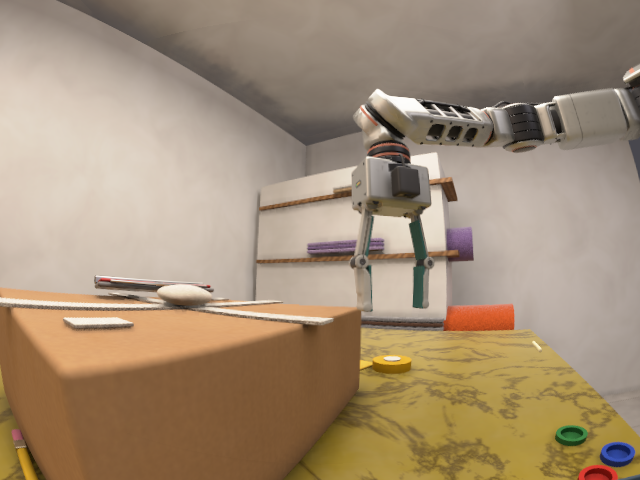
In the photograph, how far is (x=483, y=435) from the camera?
0.26 m

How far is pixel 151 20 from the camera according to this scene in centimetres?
129.7

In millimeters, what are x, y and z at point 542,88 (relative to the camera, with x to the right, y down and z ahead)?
(2019, -1375, 1769)

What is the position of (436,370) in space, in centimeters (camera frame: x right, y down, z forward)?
(26.5, 29.7, 56.5)

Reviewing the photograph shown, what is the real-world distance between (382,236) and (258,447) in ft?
4.93

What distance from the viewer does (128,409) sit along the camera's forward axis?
3.62 inches

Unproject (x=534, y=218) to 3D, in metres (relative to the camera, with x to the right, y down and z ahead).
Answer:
(1.601, -0.160, 1.706)

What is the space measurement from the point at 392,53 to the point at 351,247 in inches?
58.67

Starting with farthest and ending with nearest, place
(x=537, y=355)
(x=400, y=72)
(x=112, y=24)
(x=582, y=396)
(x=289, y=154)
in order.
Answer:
(x=289, y=154)
(x=400, y=72)
(x=112, y=24)
(x=537, y=355)
(x=582, y=396)

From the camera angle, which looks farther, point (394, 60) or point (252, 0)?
point (394, 60)

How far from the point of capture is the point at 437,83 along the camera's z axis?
205.4cm

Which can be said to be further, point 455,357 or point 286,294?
point 286,294

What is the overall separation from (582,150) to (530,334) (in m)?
1.83

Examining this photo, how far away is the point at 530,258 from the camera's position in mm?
1692

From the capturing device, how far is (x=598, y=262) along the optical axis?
1377 millimetres

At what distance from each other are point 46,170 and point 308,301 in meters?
1.71

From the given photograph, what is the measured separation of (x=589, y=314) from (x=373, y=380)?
204.7 centimetres

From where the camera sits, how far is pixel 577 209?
1514 millimetres

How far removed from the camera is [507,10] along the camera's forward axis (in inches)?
44.55

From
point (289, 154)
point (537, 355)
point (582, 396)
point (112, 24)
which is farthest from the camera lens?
point (289, 154)

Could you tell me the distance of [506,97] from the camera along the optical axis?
6.691ft

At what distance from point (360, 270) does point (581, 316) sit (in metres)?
2.19
